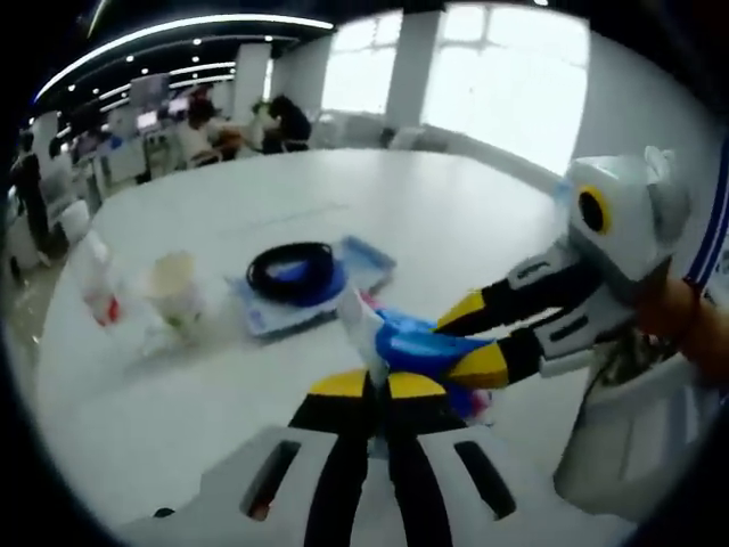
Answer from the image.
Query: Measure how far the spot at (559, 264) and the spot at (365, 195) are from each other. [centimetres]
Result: 52 centimetres.
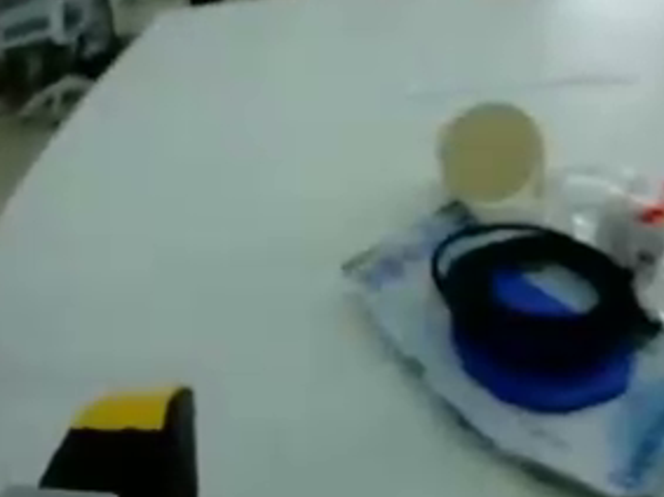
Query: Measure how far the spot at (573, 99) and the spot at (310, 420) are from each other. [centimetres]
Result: 44 centimetres.
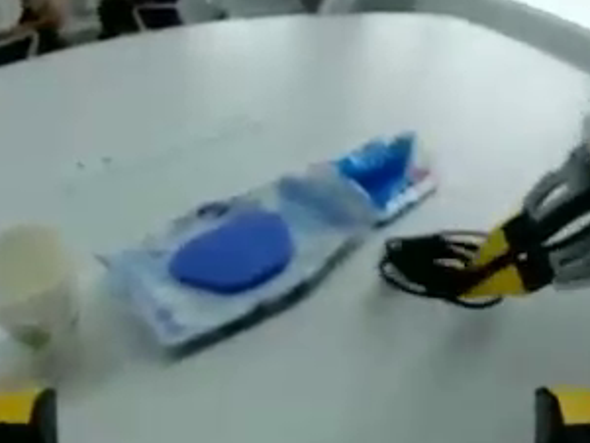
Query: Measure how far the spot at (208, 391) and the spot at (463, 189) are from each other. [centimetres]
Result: 37 centimetres.
